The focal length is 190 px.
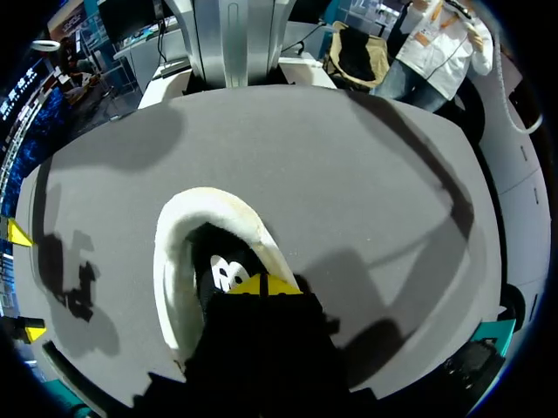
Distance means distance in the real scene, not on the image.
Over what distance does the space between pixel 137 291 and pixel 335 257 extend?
0.23 metres

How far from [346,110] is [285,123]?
0.401 ft

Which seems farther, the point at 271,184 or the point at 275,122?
the point at 275,122

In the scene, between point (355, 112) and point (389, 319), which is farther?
point (355, 112)

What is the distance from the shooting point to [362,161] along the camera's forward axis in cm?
23.2

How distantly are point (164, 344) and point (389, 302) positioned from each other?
26.7cm

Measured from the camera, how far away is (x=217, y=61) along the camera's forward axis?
16.78 inches

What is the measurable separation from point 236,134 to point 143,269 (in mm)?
203

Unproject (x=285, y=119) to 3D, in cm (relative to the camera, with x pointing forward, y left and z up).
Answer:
(24.3, -1.9, 12.7)

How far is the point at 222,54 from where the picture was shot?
38.7 cm

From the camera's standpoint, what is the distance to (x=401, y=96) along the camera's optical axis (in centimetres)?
63.1

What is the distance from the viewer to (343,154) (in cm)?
23.2

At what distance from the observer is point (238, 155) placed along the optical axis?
216 millimetres

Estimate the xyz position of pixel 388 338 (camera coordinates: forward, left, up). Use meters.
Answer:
(0.155, -0.147, -0.165)

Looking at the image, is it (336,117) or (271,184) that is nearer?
(271,184)

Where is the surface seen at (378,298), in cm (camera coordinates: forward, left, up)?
(17.3, -12.6, -10.6)

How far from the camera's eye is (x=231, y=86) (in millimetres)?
514

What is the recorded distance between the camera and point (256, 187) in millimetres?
204

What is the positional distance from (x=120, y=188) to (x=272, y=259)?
0.743ft

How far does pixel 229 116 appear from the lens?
0.779 feet

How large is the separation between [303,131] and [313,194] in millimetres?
97
